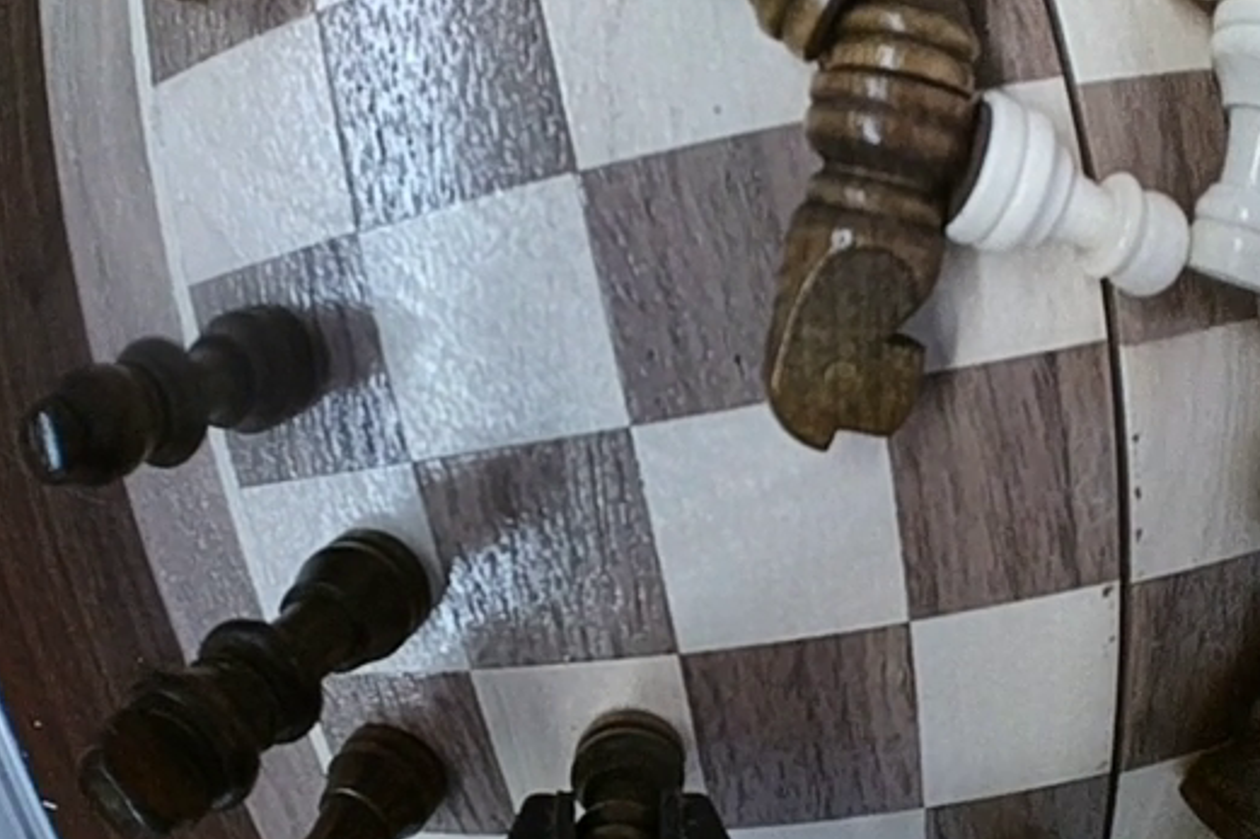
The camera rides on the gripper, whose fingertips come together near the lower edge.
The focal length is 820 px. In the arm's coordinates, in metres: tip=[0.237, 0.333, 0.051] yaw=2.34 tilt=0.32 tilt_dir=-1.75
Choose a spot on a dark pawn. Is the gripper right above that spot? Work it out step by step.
Dark pawn: pixel (255, 371)
Spot straight below the gripper: (615, 834)
Error right in the image: about -0.044 m
Error up in the image: about 0.057 m
Image right, in the arm's axes = (cos(yaw), sin(yaw)) = (cos(2.34), sin(2.34)) = (-0.696, 0.718)
Image up, in the arm's axes = (-sin(yaw), cos(yaw)) = (-0.718, -0.696)
Move = error right * image right + error up * image up = -0.044 * (-0.696, 0.718) + 0.057 * (-0.718, -0.696) = (-0.010, -0.071) m
New position = tip + move = (0.237, 0.333) + (-0.010, -0.071) = (0.227, 0.262) m
Distance to move = sqrt((-0.010)^2 + (-0.071)^2) = 0.072 m
Lined up (within 0.02 m)? 0.072 >= 0.02, so no
